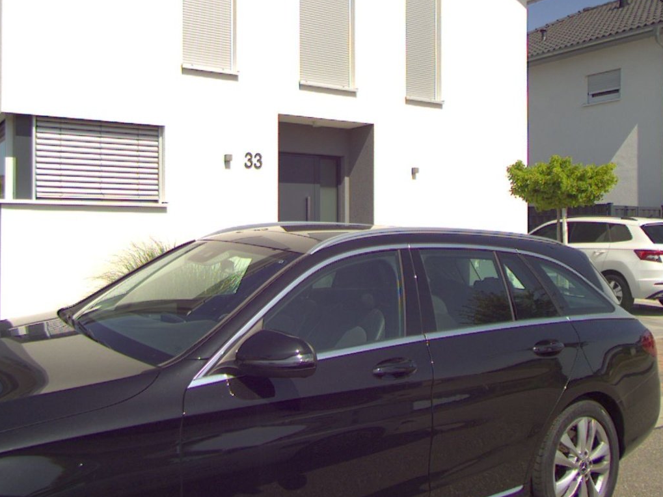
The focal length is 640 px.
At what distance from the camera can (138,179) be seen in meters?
7.80

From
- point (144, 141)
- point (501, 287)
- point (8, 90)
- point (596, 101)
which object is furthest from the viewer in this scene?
point (596, 101)

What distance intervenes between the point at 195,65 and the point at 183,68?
0.64ft

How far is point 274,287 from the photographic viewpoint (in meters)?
2.47

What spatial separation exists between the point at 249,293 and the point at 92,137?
185 inches

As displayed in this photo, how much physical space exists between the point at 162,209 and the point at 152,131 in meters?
0.96

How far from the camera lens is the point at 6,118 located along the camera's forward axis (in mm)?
6986

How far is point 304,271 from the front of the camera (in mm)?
2562

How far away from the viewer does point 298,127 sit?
32.2 ft

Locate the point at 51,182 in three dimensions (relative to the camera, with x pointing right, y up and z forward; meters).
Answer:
(-3.25, 0.73, 7.07)

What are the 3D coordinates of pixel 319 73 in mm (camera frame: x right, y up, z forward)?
(-188, 2494, 9439)

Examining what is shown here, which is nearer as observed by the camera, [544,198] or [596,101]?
[544,198]

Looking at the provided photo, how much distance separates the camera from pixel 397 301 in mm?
2784

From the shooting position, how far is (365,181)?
10002 millimetres

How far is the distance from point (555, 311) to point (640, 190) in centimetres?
1428

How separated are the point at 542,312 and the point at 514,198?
9077mm

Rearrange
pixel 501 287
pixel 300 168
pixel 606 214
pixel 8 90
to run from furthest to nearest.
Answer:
pixel 606 214
pixel 300 168
pixel 8 90
pixel 501 287

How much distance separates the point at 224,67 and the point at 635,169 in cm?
1184

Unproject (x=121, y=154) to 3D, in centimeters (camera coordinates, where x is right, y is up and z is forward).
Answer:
(-260, 111, 766)

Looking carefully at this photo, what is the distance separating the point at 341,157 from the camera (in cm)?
1035

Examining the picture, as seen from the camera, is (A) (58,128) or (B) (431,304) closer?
(B) (431,304)

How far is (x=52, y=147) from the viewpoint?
7.20m

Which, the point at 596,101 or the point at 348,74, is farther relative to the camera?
the point at 596,101
